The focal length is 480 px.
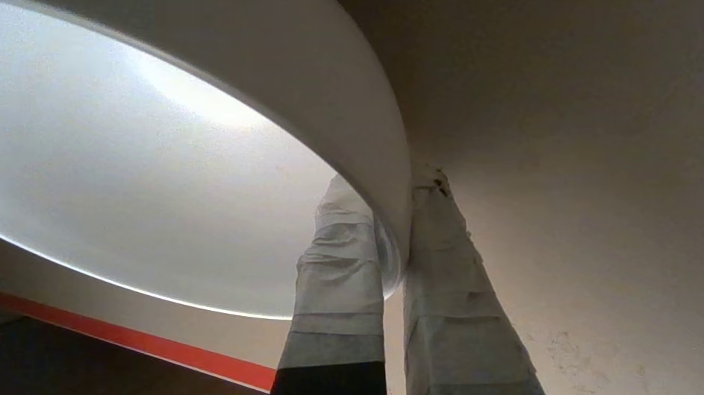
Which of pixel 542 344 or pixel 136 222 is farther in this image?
pixel 136 222

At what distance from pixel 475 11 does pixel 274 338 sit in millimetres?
144

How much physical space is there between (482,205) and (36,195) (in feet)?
0.523

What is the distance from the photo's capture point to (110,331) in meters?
0.259

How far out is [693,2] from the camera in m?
0.114

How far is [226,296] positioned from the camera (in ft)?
0.603

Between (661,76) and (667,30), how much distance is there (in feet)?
0.036

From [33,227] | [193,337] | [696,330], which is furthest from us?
[193,337]

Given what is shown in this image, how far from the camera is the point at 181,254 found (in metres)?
0.191

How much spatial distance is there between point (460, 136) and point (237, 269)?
0.327 ft

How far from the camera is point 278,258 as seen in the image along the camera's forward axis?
181mm

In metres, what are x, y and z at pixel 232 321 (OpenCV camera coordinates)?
(-0.052, 0.054, 0.208)

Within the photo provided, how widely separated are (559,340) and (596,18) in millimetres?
89

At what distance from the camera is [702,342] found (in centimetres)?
12.1

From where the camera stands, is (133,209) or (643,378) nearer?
(643,378)

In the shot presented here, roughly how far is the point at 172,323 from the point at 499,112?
0.587ft

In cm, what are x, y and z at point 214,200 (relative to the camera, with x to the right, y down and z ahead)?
(-5.6, 0.1, 19.5)

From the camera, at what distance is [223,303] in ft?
0.599

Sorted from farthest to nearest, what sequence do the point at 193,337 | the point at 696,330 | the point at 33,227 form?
the point at 193,337 > the point at 33,227 > the point at 696,330

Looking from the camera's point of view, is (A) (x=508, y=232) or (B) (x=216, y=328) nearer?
(A) (x=508, y=232)

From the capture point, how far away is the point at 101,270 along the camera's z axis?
18.5cm

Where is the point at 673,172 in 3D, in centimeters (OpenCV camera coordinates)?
(8.1, -0.6, 12.0)

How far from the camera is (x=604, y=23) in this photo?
0.124 metres
